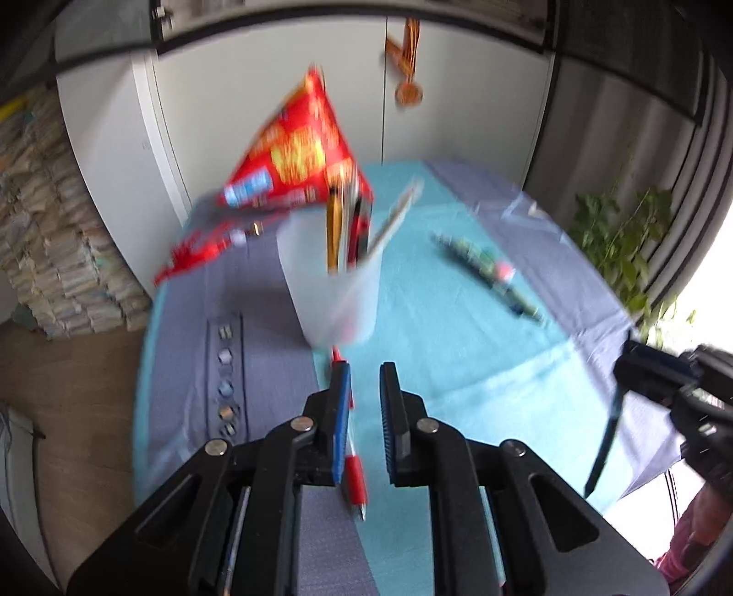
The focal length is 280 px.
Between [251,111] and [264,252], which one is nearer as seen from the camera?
[264,252]

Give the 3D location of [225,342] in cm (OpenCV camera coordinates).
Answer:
(-13.3, 4.0, 23.7)

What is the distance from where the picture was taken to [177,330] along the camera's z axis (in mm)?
241

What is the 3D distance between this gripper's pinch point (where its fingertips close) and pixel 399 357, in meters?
0.11

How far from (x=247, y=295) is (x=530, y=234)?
1.257ft

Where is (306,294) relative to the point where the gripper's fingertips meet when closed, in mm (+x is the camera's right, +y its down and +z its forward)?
(-40, -38, 51)

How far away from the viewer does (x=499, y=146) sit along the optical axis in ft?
2.30

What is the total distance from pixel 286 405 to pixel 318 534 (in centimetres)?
10.5

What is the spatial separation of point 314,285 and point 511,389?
7.23 inches

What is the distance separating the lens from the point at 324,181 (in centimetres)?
32.9

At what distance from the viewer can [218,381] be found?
0.21m

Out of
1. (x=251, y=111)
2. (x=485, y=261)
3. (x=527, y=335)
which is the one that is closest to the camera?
(x=527, y=335)

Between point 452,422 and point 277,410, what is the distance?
0.14m

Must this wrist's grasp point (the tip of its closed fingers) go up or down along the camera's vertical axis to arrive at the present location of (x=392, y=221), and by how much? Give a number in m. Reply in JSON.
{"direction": "up", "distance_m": 0.083}

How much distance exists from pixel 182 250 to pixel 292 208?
166 mm

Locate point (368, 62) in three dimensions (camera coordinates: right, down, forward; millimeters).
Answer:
(0, -529, 463)

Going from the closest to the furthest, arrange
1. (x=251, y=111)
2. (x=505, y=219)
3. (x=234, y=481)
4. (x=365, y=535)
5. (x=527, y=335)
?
(x=234, y=481) < (x=365, y=535) < (x=527, y=335) < (x=505, y=219) < (x=251, y=111)

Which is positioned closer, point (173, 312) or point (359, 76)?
point (173, 312)

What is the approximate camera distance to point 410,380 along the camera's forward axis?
22.0 centimetres

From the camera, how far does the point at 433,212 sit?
1.229 ft

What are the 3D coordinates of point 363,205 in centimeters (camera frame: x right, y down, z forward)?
(-0.3, -6.6, 19.0)

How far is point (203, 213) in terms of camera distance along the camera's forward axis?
380 millimetres

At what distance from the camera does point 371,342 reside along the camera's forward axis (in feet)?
0.80

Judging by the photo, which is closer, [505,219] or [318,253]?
[318,253]

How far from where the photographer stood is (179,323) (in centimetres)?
24.6

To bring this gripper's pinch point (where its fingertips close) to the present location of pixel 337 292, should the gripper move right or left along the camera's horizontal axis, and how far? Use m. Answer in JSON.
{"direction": "left", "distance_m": 0.020}

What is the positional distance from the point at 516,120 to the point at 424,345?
2.656 ft
